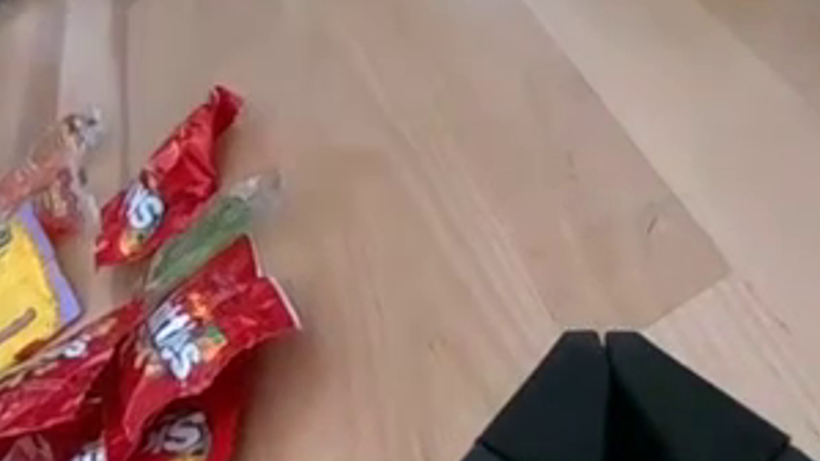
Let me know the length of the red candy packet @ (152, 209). approx. 3.2 inches
